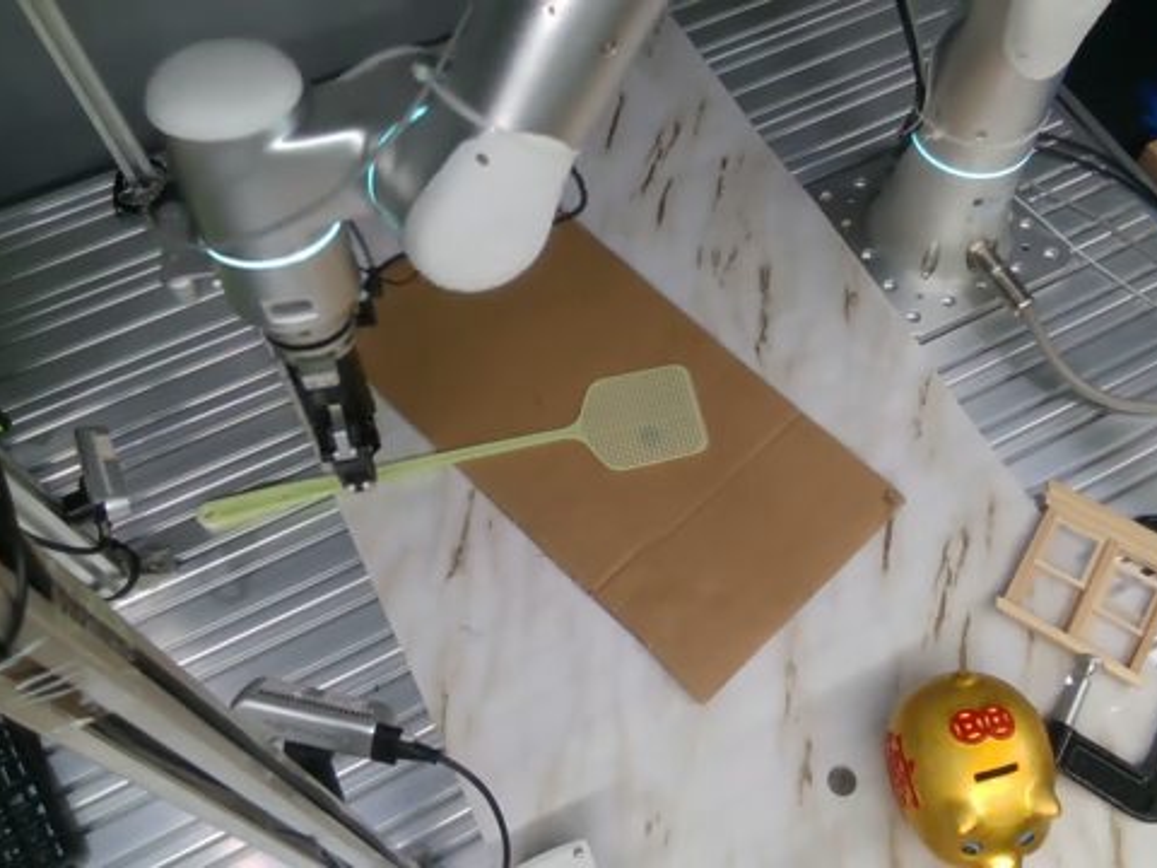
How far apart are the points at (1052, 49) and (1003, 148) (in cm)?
12.0
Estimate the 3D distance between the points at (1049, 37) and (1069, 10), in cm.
2.6
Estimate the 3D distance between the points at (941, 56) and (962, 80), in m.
0.035
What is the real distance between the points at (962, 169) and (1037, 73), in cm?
12.7
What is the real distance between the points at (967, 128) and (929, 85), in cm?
5.5
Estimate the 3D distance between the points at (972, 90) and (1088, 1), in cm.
12.1
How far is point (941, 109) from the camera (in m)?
1.032
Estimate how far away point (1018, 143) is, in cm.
104.7
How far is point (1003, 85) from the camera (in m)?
0.974
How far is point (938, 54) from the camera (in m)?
1.012
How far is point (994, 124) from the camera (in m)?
1.015
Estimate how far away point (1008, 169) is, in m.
1.080
